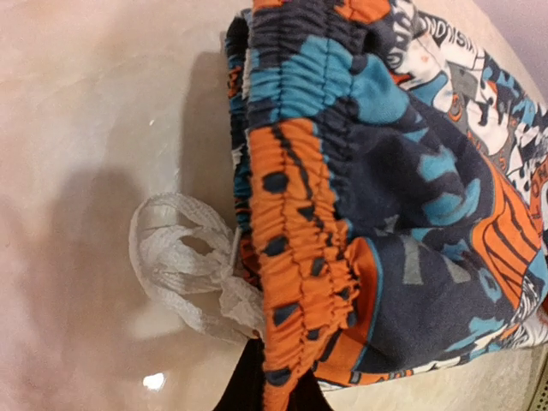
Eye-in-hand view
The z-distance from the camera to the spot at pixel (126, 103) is 3.9 in.
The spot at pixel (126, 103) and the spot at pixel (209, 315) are 3.6 in apart.
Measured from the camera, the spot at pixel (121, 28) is 3.8 in away.
